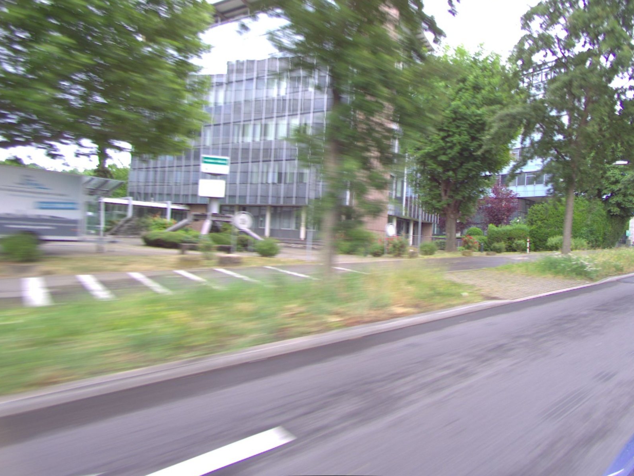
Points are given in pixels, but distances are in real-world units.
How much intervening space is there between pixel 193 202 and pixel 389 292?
3451cm

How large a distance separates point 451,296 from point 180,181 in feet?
121

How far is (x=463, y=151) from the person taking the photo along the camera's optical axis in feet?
74.2

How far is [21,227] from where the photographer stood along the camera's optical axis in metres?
10.3

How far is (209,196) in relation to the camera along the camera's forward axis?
2364 centimetres

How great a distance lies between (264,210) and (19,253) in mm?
26422

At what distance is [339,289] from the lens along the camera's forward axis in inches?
259

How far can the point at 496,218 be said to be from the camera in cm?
4531

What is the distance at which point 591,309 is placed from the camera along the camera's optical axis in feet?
25.4

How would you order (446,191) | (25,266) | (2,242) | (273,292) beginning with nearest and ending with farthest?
(273,292) → (25,266) → (2,242) → (446,191)

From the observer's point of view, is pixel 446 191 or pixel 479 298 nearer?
pixel 479 298

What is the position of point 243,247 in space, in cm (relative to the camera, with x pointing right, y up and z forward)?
(-409, -50, 2235)

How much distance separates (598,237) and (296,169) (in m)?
37.2

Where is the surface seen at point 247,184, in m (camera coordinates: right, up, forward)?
(-6.05, 4.50, 34.77)

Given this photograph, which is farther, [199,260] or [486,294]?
[199,260]

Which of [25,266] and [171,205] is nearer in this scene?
[25,266]

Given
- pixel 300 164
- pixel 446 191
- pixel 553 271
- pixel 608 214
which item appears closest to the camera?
pixel 300 164

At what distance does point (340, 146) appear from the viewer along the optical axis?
7464mm

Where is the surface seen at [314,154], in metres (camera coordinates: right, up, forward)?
(-0.04, 1.63, 7.95)

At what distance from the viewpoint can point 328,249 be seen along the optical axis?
7.36 meters

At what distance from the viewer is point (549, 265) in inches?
557

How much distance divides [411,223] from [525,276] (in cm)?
3003

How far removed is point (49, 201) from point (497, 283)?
13.4m
